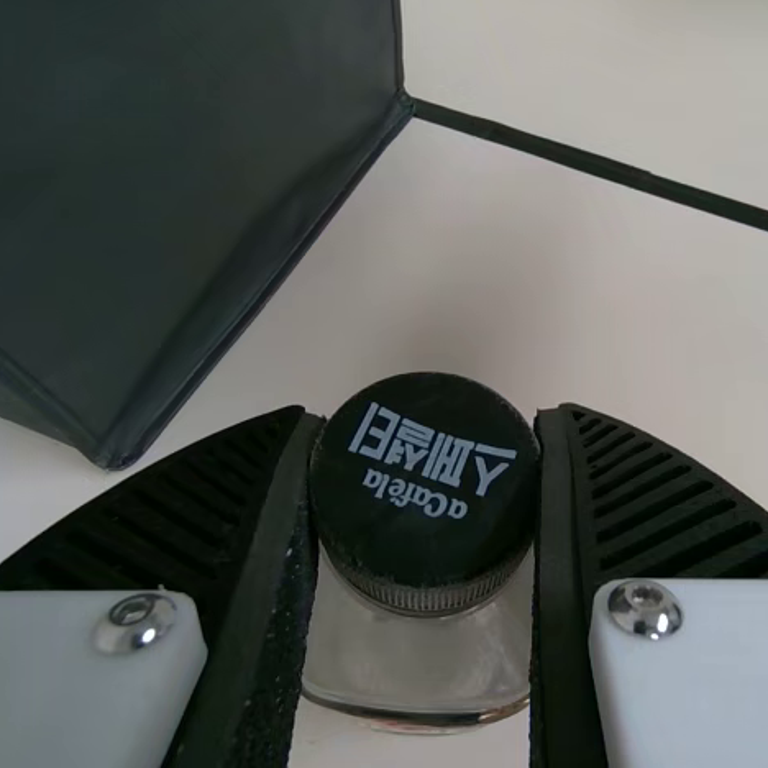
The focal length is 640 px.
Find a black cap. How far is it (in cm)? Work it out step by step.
Location: (427, 457)
Endpoints: (424, 373), (424, 612)
Apparent span = 612 − 373 = 239 px
Physical span ≈ 4.1 cm
Distance = focal length × physical span / apparent span = 640 × 4.1 / 239 = 11.0 cm
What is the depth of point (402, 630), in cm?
11.5
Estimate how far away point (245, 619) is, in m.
0.075
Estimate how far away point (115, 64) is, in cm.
21.2
